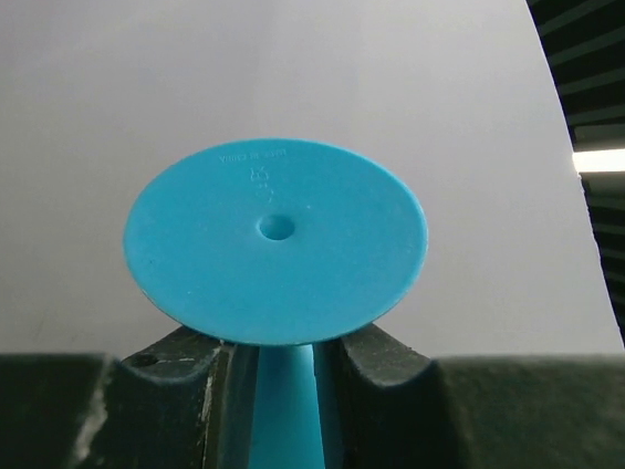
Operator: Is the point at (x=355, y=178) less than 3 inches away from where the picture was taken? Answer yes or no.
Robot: no
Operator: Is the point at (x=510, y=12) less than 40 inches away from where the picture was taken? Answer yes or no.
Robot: yes
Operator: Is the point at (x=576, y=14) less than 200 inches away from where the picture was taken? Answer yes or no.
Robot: yes
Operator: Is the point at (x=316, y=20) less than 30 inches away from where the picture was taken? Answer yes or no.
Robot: yes
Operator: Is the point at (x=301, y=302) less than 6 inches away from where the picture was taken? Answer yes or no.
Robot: yes
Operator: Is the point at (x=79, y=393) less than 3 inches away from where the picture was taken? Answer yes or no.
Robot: yes
